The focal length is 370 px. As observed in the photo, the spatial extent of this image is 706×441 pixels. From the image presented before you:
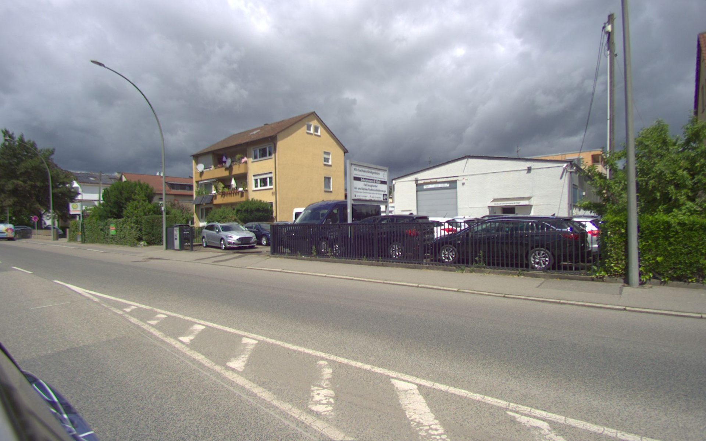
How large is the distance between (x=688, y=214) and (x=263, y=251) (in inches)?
651

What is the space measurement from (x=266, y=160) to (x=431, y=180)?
15.5 metres

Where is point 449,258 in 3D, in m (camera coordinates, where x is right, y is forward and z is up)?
(3.22, 11.60, -1.22)

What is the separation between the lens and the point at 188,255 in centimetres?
1896

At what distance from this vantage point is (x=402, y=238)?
38.4ft

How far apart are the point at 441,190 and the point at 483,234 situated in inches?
931

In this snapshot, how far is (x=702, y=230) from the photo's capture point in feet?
24.0

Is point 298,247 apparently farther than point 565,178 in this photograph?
No

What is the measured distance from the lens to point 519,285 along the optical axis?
8358 mm

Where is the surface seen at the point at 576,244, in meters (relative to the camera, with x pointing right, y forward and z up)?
(5.51, 8.84, -0.59)

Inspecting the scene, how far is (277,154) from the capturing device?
110ft

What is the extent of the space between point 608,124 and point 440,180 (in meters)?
23.5

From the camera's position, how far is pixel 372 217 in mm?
14139

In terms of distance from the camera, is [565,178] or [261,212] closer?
[565,178]

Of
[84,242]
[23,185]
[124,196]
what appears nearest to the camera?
[124,196]

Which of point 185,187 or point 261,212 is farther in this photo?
point 185,187

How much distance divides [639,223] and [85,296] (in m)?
11.9

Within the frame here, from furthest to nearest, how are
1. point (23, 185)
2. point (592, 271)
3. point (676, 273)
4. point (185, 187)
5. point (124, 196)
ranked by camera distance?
point (185, 187), point (23, 185), point (124, 196), point (592, 271), point (676, 273)

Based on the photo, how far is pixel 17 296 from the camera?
7.93 metres

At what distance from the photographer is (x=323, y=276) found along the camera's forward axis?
10.8 metres

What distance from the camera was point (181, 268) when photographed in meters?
13.3

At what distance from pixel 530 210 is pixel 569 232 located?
66.6 ft

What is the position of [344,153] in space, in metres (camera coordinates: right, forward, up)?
(-0.37, 41.53, 7.20)
